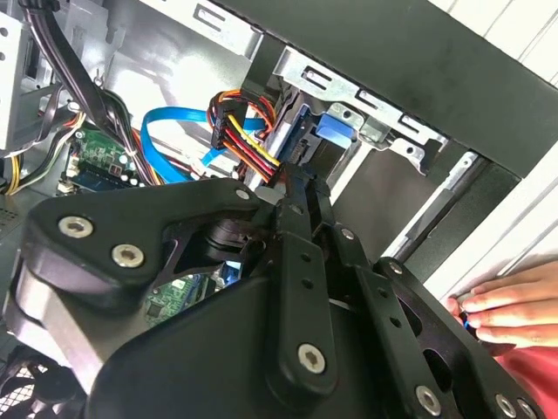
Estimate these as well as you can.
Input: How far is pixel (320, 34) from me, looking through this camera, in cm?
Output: around 12.8 cm
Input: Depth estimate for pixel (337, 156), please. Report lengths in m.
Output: around 0.173 m
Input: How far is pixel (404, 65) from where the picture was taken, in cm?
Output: around 13.3 cm
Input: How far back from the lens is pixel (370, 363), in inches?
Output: around 3.0 in
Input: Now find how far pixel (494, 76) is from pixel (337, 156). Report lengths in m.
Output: around 0.072 m
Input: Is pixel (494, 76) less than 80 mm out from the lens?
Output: no
